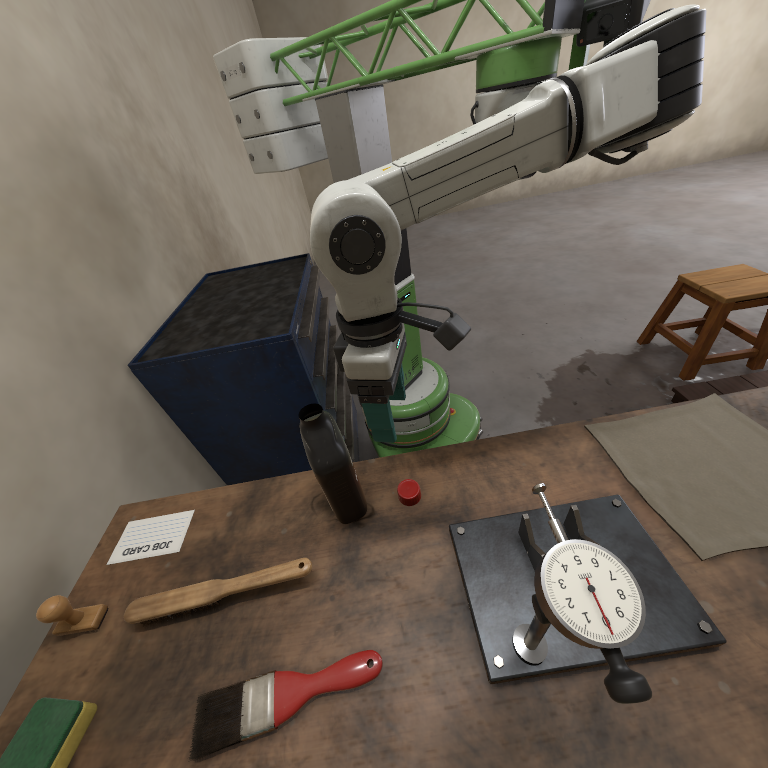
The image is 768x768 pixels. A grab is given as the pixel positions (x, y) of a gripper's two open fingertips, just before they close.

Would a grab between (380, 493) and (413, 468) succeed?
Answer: No

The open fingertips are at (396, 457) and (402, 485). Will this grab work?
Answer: No

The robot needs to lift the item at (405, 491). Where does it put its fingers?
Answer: [[393, 498], [426, 491]]

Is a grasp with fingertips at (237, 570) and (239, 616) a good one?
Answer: Yes

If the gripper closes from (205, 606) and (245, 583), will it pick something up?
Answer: No

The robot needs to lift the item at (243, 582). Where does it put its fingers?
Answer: [[224, 614], [230, 576]]

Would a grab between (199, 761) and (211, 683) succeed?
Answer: No

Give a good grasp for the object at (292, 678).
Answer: [[291, 658], [293, 734]]

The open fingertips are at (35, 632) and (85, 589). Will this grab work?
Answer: Yes

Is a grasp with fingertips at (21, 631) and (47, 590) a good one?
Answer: No

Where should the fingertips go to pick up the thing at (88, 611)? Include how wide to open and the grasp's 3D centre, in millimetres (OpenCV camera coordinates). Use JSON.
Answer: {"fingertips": [[49, 634], [73, 592]], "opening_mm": 50, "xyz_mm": [-452, 322, 458]}

